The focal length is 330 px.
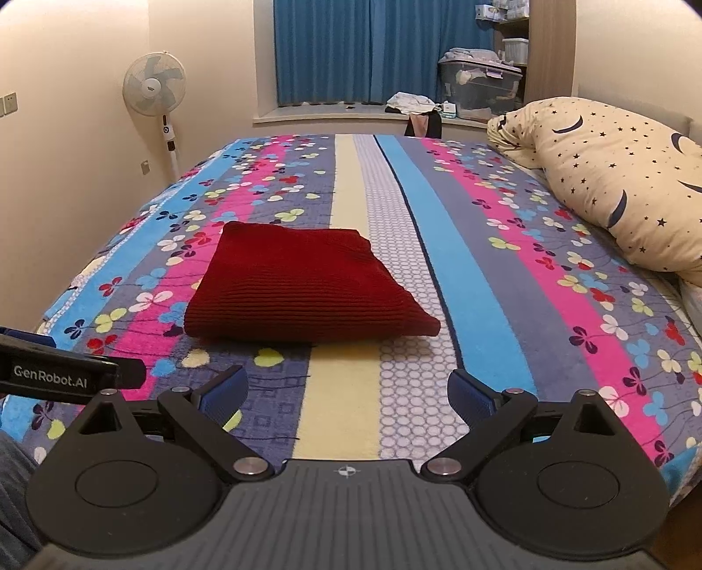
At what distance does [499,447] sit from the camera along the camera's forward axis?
0.064 meters

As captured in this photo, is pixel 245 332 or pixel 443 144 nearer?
pixel 245 332

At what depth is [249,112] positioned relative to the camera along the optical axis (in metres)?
1.878

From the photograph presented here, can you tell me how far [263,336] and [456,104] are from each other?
2.268 metres

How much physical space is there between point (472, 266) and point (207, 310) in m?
0.481

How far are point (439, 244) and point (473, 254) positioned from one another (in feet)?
0.249

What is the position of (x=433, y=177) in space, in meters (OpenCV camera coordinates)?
(0.291, -0.394, 1.049)

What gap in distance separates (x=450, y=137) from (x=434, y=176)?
46.44 inches

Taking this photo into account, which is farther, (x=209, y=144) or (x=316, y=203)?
(x=209, y=144)

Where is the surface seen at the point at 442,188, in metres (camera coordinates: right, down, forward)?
(0.296, -0.326, 0.962)

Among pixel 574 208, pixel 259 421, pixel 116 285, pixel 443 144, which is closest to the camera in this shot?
pixel 259 421

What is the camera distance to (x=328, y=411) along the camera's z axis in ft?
1.188

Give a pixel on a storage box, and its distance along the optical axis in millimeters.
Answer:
[478,92], 1827 millimeters

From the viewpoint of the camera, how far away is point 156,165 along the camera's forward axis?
6.342ft

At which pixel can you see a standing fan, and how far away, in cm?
(154,88), 141.5 cm

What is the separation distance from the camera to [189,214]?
806mm

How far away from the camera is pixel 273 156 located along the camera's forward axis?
1228 mm

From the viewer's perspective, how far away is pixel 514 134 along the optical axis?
4.141ft

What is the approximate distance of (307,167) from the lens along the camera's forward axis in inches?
43.52
